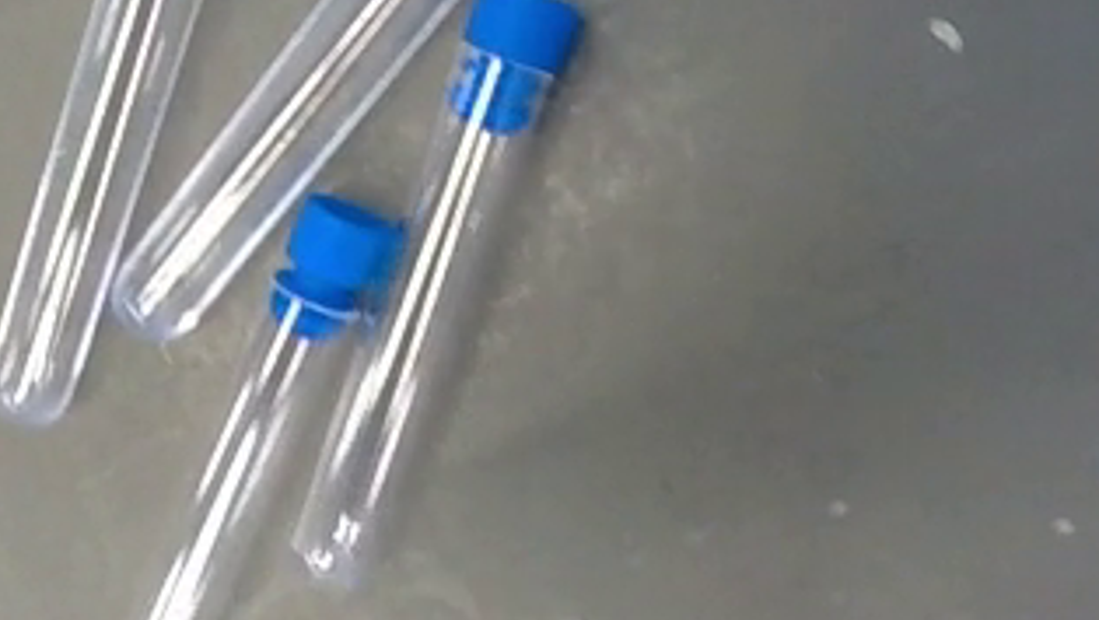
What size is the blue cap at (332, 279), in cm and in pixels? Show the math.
Physical span: about 1.9 cm
Endpoints: (313, 338), (358, 205)
Apparent span = sqrt((358 - 313)^2 + (338 - 205)^2) = 140 px
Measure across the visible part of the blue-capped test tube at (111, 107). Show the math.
Physical span: about 1.3 cm
Endpoints: (68, 94), (158, 122)
Apparent span = sqrt((158 - 68)^2 + (122 - 94)^2) = 94 px
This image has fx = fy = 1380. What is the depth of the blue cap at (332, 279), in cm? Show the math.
Depth = focal length * physical span / apparent span = 1380 * 1.9 / 140 = 18.7 cm
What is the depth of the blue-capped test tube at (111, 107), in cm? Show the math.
Depth = focal length * physical span / apparent span = 1380 * 1.3 / 94 = 19.1 cm
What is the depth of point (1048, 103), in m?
0.163
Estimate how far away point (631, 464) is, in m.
0.186
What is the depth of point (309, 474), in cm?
19.7
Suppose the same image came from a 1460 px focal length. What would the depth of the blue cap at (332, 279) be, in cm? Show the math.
Depth = focal length * physical span / apparent span = 1460 * 1.9 / 140 = 19.8 cm
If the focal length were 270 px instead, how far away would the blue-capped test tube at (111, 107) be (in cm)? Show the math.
Depth = focal length * physical span / apparent span = 270 * 1.3 / 94 = 3.7 cm
